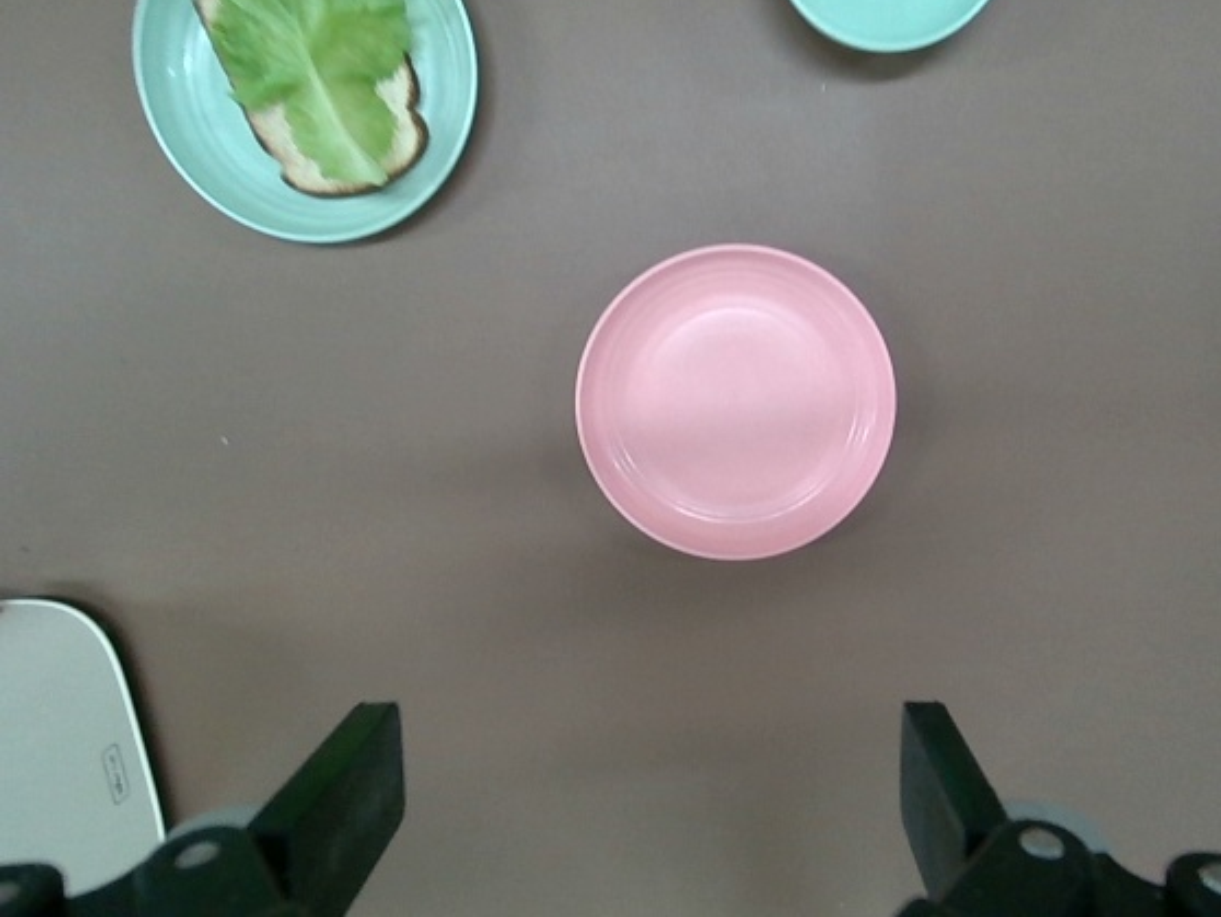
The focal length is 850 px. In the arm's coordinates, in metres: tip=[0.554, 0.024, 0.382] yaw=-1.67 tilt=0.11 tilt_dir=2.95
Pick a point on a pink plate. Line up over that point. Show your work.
Pink plate: pixel (736, 375)
Where the gripper would land: (697, 380)
Error right in the picture ≈ 0.025 m
Error up in the picture ≈ 0.002 m
Picture right, in the arm's axes = (cos(yaw), sin(yaw)) = (cos(-1.67), sin(-1.67)) = (-0.099, -0.995)
Picture up, in the arm's axes = (-sin(yaw), cos(yaw)) = (0.995, -0.099)
Move = error right * picture right + error up * picture up = 0.025 * (-0.099, -0.995) + 0.002 * (0.995, -0.099) = (0.000, -0.025) m
Goal = tip + move = (0.554, 0.024) + (0.000, -0.025) = (0.554, -0.001) m
Distance to move = sqrt(0.000^2 + (-0.025)^2) = 0.025 m
Lined up already (within 0.02 m)? 0.025 >= 0.02, so no
